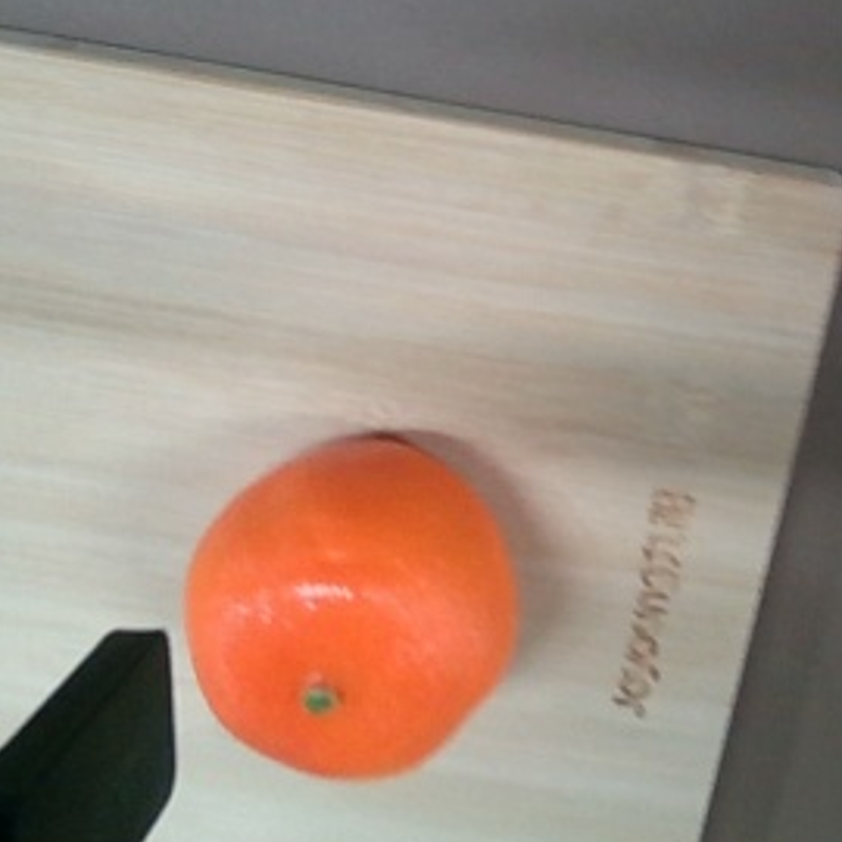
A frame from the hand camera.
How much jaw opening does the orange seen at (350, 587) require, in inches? 2.9
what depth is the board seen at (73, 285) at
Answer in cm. 29.0
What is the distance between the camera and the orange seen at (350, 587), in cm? 25.7
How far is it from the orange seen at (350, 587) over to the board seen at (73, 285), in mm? 103
